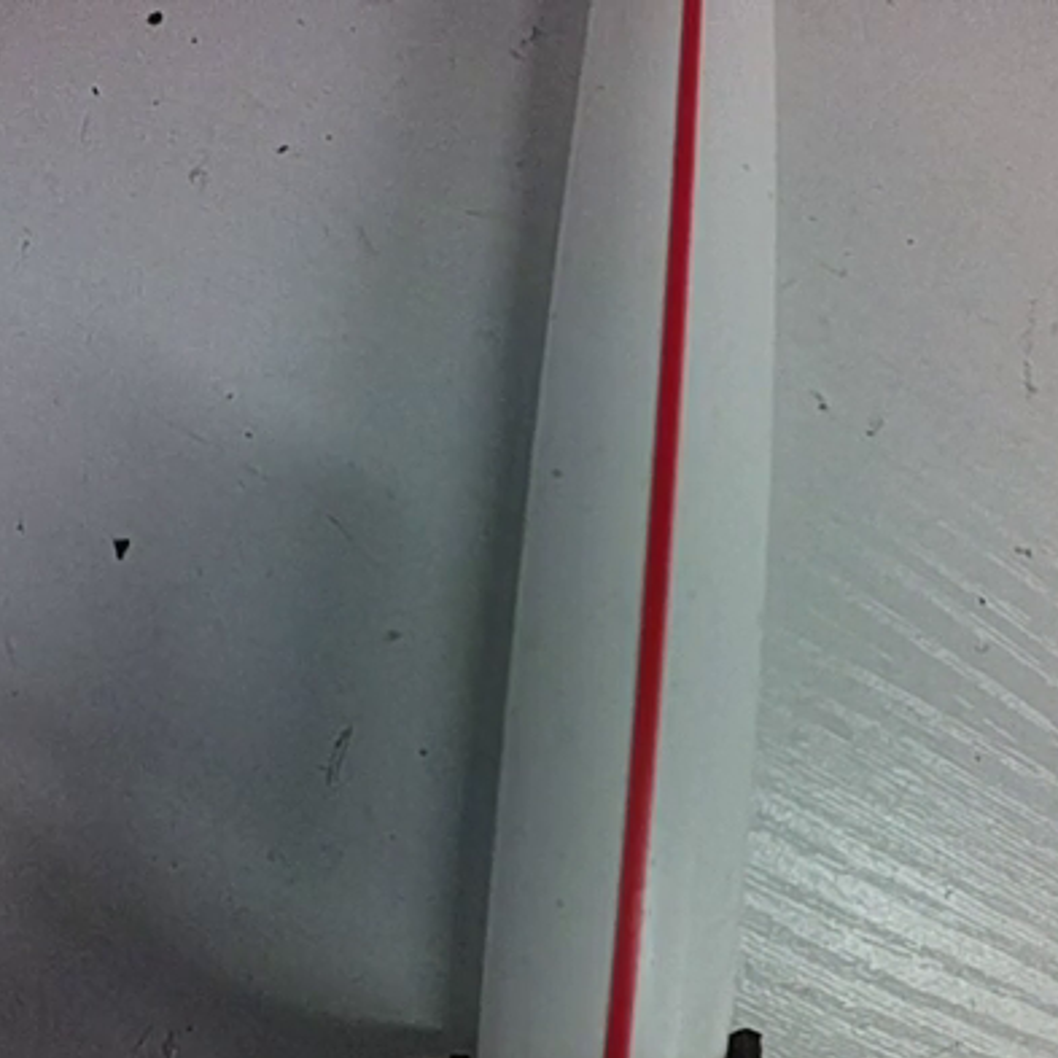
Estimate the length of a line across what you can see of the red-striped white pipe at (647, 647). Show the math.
Real span ~ 2.7 cm
Edge pixels: (515, 637), (756, 657)
Span in the image = sqrt((756 - 515)**2 + (657 - 637)**2) = 242 px
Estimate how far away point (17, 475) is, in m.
0.104
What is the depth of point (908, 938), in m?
0.101
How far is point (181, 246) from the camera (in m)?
0.110
